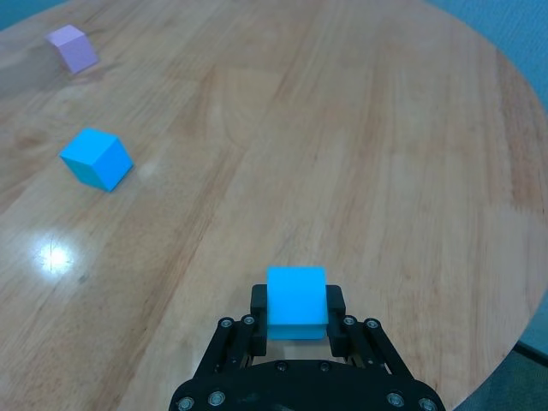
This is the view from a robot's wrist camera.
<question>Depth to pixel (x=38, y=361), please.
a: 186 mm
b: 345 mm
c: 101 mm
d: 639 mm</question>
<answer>a: 186 mm</answer>
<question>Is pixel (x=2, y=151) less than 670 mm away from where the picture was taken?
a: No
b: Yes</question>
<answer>b: Yes</answer>
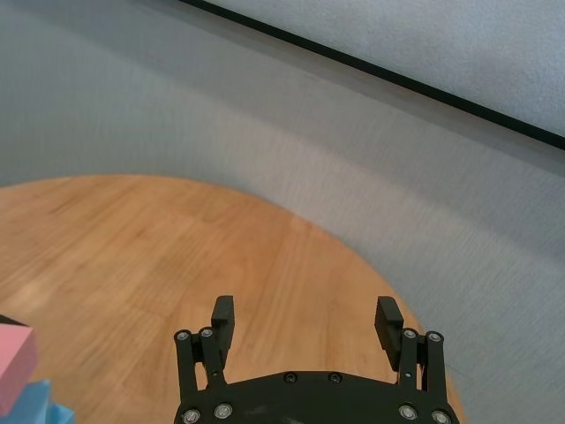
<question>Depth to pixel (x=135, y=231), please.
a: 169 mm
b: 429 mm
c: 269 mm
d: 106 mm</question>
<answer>b: 429 mm</answer>
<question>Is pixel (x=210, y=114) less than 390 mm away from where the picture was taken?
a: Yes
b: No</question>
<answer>b: No</answer>
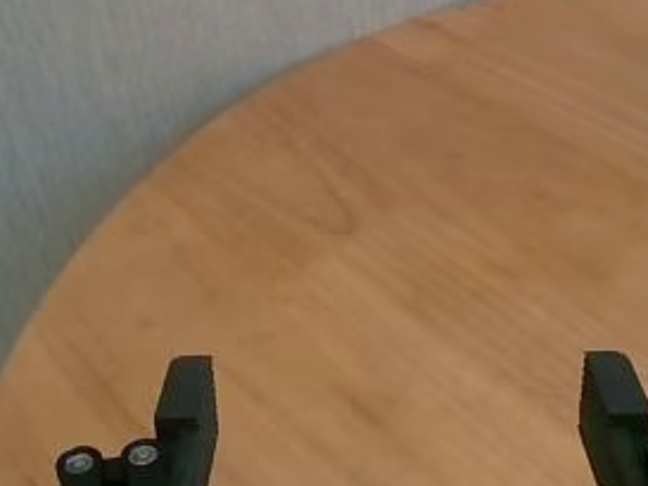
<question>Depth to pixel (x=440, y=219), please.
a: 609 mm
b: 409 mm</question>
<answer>b: 409 mm</answer>
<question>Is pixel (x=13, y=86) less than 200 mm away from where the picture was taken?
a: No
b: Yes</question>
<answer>a: No</answer>
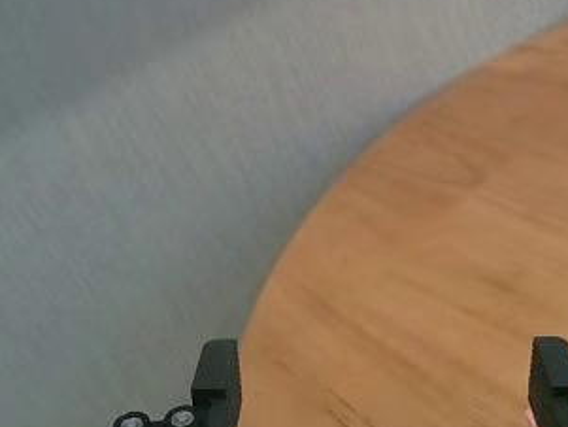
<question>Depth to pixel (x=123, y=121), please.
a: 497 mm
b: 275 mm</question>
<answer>a: 497 mm</answer>
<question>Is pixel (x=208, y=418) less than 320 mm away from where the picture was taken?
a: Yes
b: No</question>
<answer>a: Yes</answer>
